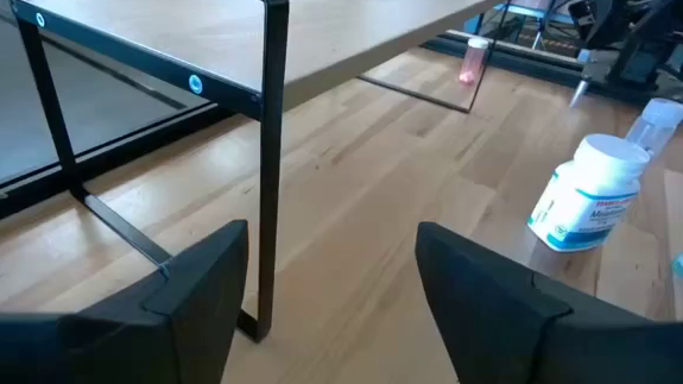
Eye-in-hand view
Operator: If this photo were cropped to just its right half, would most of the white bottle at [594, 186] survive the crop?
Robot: Yes
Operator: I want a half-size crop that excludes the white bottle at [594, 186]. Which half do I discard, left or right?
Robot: Right
